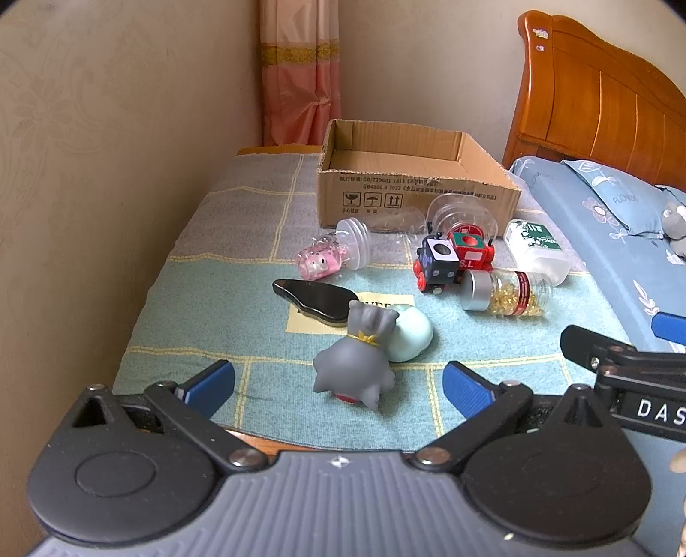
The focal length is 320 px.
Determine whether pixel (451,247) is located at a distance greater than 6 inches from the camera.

yes

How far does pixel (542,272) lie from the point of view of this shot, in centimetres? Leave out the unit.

30.9

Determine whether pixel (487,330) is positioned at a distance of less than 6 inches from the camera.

no

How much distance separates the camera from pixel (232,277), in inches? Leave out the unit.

12.6

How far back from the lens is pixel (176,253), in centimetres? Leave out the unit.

34.0

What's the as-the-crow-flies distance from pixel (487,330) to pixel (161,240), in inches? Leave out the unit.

17.7

